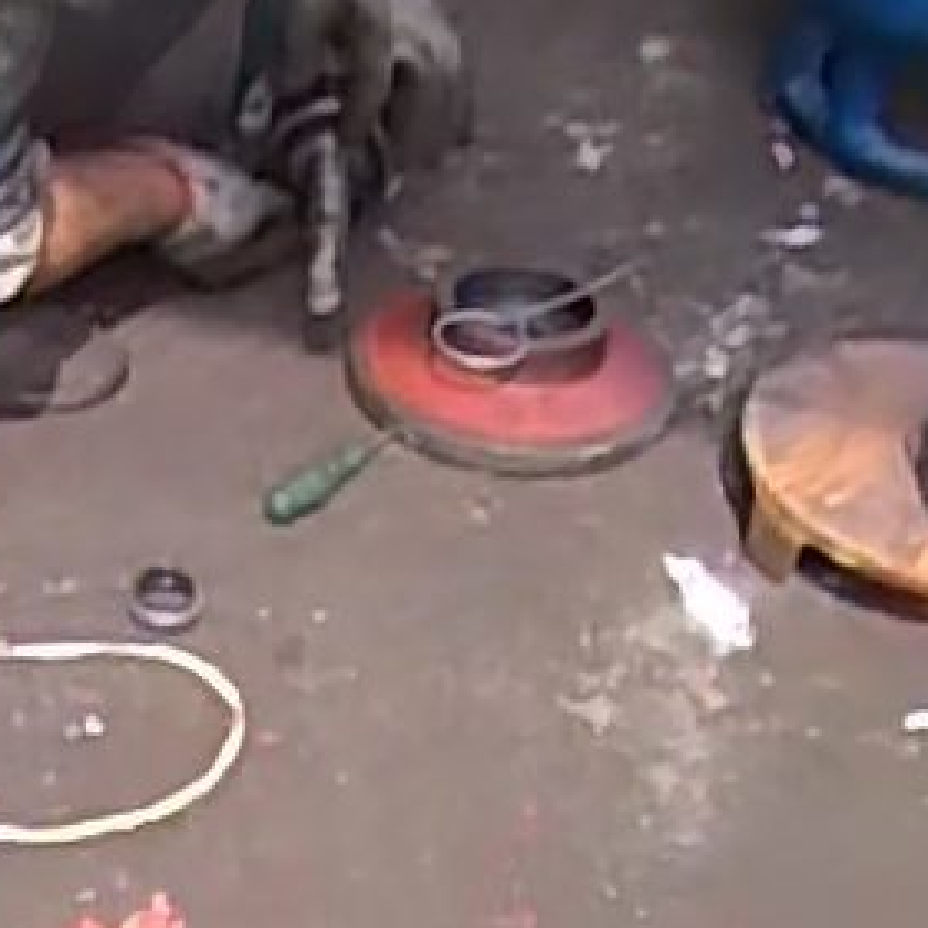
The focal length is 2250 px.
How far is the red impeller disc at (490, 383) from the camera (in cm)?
138.0
